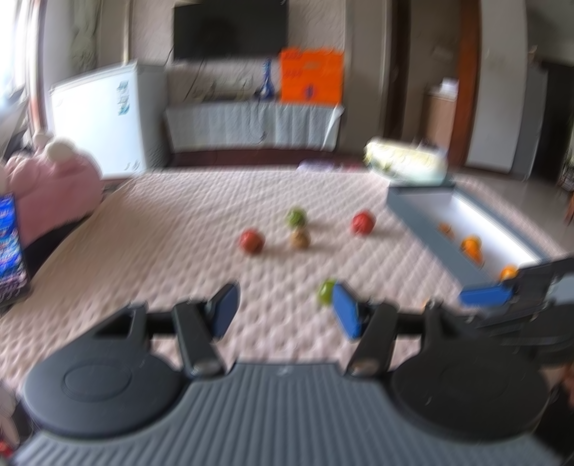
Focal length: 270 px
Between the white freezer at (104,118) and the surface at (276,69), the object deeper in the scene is the surface at (276,69).
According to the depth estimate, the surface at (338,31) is 1.75 m from the camera.
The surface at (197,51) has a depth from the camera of 1.74 m.
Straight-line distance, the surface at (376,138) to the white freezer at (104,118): 2.19 m.
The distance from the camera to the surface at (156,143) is 1.75 m.
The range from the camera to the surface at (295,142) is 1.82 m.
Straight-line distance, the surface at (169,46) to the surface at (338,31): 1.42 m.
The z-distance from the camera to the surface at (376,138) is 2.19 m.
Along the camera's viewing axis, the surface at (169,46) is 1.73 m out.
